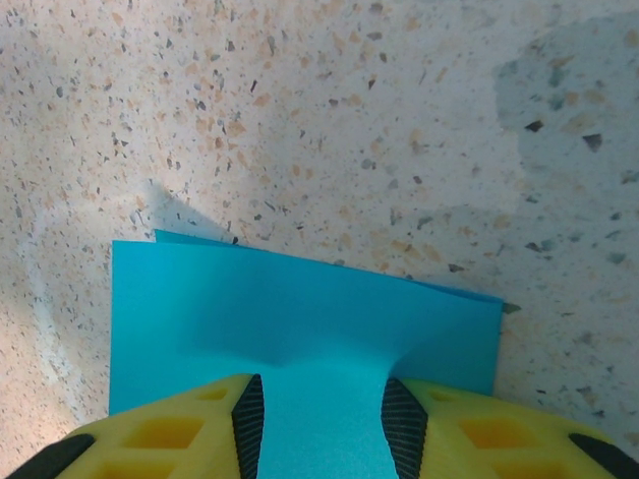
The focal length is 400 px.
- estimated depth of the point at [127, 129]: 112 millimeters
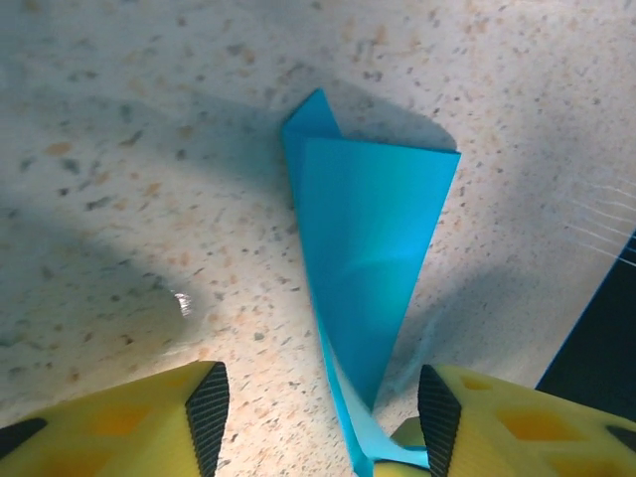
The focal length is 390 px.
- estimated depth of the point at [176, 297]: 90 millimeters
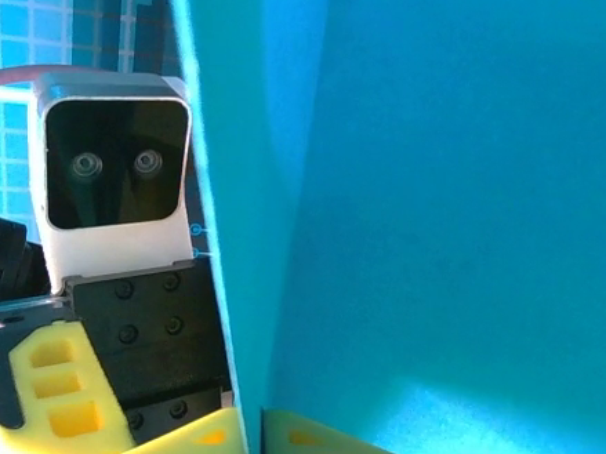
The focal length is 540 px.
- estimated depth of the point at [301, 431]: 79 millimeters
